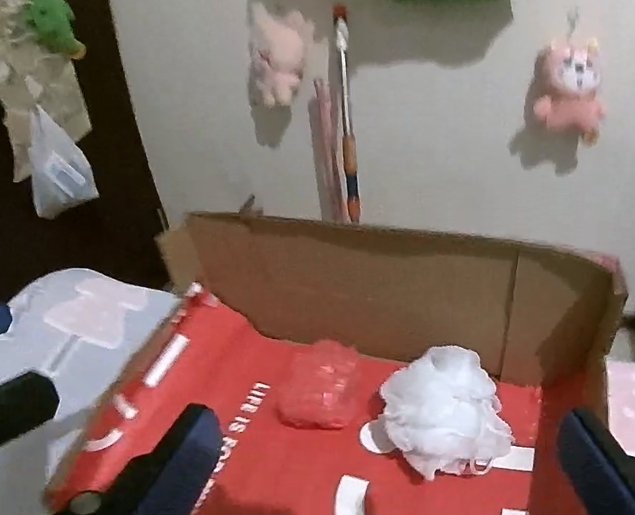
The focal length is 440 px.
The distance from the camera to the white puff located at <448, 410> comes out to 26.5 centimeters.
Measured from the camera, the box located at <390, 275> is 32.9 centimeters away.
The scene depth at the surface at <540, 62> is 90.8 centimeters.
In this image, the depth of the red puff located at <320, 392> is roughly 31.4 centimeters.
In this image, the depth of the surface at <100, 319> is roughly 50.7 centimeters.
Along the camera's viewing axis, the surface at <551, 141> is 100.8 centimeters out.
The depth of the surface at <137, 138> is 153.7 centimeters.
